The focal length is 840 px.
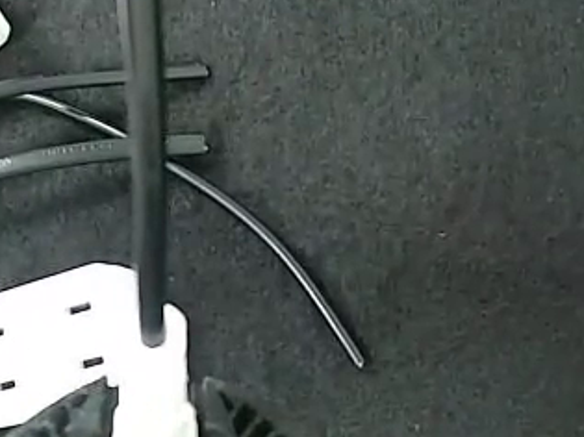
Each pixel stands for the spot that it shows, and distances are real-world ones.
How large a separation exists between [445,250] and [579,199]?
0.03 meters

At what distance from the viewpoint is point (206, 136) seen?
197 mm

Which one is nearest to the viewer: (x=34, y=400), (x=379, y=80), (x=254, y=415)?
(x=254, y=415)

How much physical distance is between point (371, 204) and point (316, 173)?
14mm

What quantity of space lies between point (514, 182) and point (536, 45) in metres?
0.03

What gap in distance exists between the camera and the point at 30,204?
0.656ft

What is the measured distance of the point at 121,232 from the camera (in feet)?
0.65

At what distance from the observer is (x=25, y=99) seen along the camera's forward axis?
0.20 meters

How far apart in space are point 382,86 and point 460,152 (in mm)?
23

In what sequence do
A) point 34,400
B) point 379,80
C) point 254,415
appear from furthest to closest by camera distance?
point 379,80
point 34,400
point 254,415

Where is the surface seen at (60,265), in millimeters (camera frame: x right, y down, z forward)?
(-55, 11, 197)

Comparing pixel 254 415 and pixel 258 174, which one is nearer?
pixel 254 415

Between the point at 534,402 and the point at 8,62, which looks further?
the point at 8,62

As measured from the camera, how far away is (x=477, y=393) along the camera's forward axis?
184 millimetres

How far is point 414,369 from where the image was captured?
0.19 metres

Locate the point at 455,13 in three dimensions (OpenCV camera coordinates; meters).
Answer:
(0.035, -0.044, 0.194)

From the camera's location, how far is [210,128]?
0.647 feet

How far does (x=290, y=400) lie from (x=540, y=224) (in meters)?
0.07

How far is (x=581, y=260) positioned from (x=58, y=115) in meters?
0.12

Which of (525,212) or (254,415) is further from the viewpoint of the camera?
(525,212)

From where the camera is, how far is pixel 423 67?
0.634 ft

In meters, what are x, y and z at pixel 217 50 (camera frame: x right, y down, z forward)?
(-0.017, -0.039, 0.199)

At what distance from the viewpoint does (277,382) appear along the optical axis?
0.19 meters
